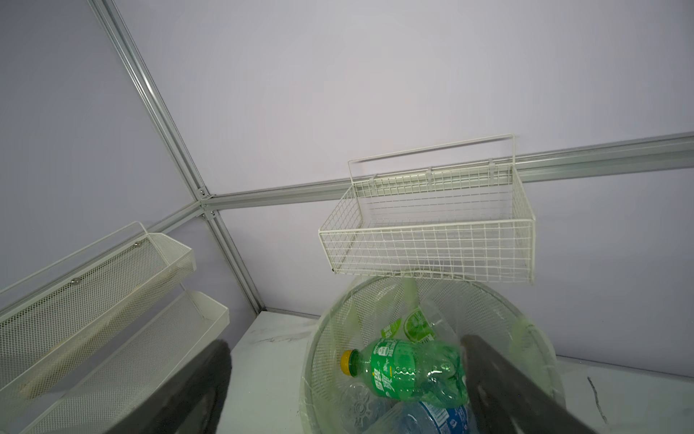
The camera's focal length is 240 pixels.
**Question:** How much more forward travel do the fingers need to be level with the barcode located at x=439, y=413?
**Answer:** Approx. 8.7 centimetres.

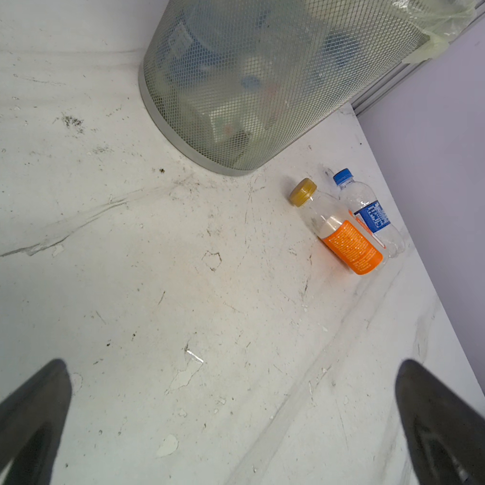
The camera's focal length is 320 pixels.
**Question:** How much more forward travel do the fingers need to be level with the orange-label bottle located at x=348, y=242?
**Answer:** Approx. 31.8 centimetres.

